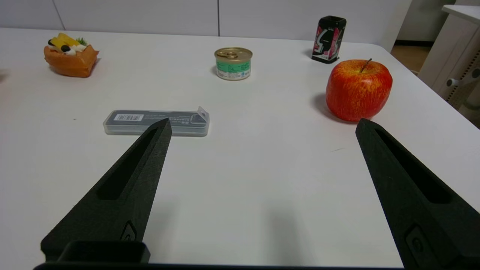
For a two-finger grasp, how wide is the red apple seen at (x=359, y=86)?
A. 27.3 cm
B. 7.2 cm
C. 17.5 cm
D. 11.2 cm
B
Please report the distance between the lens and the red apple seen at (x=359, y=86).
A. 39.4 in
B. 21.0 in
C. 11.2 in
C
